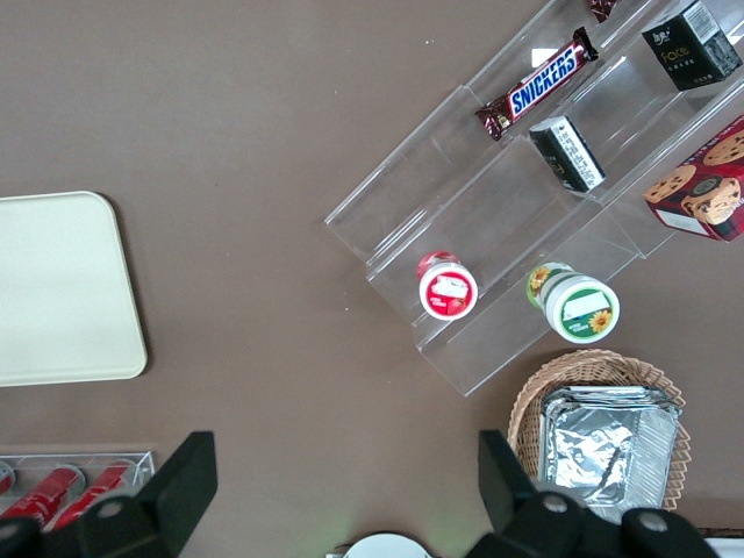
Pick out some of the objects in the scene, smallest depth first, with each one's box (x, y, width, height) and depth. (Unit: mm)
- white tub with sunflower: [527, 263, 93, 81], 354 mm
- red and white cup: [417, 251, 61, 70], 386 mm
- small black box: [529, 116, 75, 77], 417 mm
- brown candy bar: [475, 28, 124, 112], 479 mm
- clear plastic bin: [414, 203, 225, 192], 566 mm
- clear plastic bin: [326, 86, 176, 176], 566 mm
- clear plastic bin: [367, 138, 219, 185], 582 mm
- clear plastic tiered shelf: [326, 0, 418, 394], 582 mm
- brown wicker basket: [508, 350, 183, 160], 618 mm

